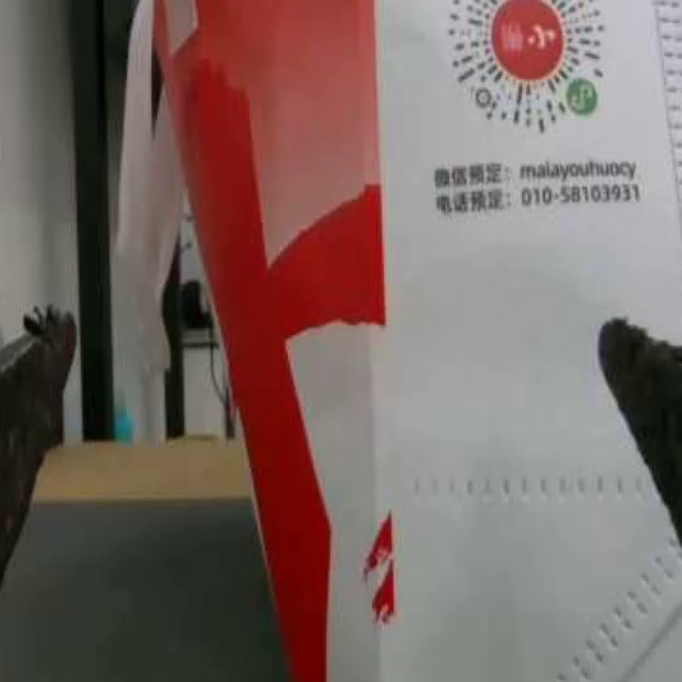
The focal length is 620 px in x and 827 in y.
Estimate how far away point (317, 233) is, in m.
0.197
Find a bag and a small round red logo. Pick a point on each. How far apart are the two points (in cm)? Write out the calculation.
Bag: pixel (428, 122), depth ≈ 18.4 cm
Small round red logo: pixel (525, 36), depth ≈ 18.5 cm
Difference in the image plane ≈ 3.5 cm
Depth difference = 18.5 - 18.4 = 0.1 cm
Distance = √(difference in the image plane² + depth difference²) = √(3.5² + 0.1²) = 3.5 cm
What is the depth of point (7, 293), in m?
0.891
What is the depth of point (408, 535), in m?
0.179
